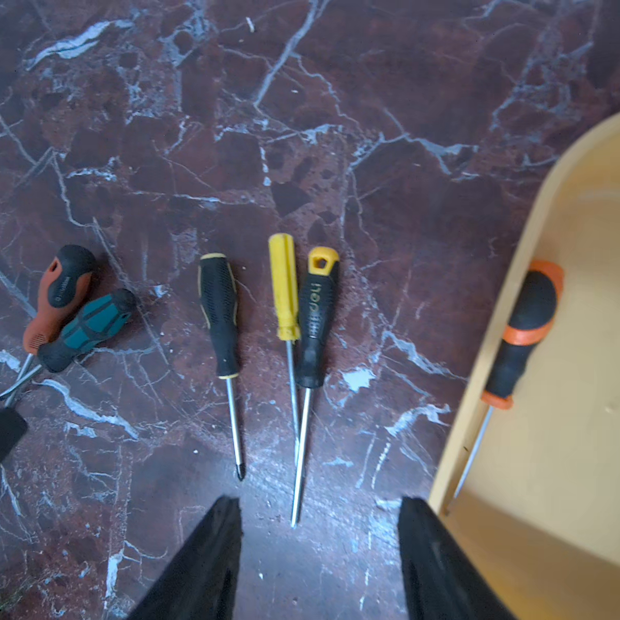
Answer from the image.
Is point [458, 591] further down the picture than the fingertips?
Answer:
yes
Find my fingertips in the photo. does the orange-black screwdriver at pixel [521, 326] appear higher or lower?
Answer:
higher
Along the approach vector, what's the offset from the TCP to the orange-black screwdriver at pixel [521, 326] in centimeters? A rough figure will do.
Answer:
10
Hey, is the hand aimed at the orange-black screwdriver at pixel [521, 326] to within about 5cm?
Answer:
no
